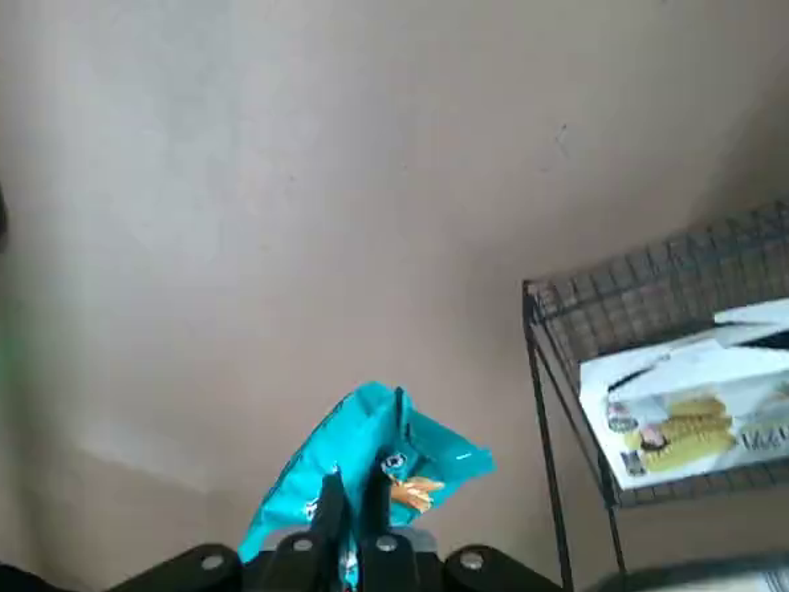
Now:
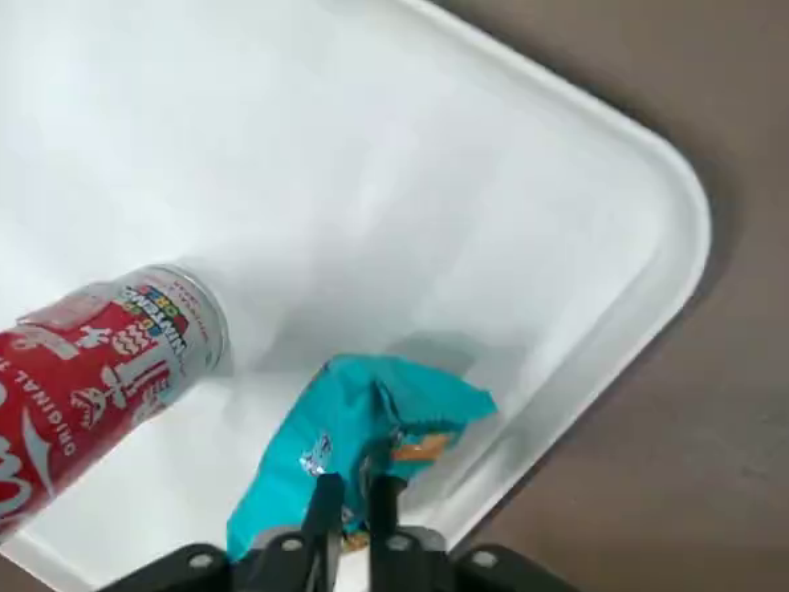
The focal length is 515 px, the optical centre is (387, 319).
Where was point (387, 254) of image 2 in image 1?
[348, 124]
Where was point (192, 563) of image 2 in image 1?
on the gripper
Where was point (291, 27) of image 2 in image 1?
[276, 30]
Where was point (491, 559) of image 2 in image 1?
on the gripper
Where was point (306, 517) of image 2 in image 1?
on the gripper
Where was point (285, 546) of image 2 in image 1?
on the gripper
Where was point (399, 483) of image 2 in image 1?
on the gripper
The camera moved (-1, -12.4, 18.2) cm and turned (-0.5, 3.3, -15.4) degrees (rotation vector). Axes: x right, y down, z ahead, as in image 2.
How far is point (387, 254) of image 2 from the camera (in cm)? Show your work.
Match in image 1: (348, 124)
Lens distortion: small
With the camera's turn undone = (348, 124) rotated by (0.5, -3.3, 15.4) degrees = (372, 111)
Disparity in y = 111 - 254 = -143 px
Pixels from centre = 111 - 319 = -208 px
Depth = (focal length · move down - pixels from centre · move ahead) / disparity = (515 · (-12.4) - (-208) · 18.2) / (-143) = (-6386 - (-3785.6)) / (-143) = -2600.4 / (-143) = 18.2 cm
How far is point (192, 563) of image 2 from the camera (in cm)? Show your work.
Match in image 1: it moves with the camera, so can't triangulate
Depth by eye ≈ 10.0 cm
